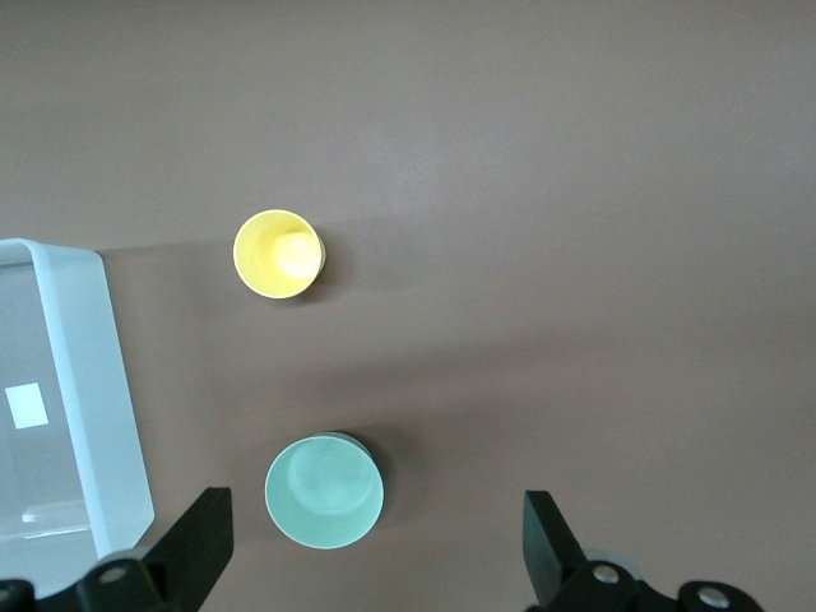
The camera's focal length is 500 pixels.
Prompt: If we cropped this photo down to only its right half, would the yellow cup still be in it?
Response: no

Prompt: To slip past the yellow cup without contact, should the gripper travel along the left or right part of the frame?
Response: right

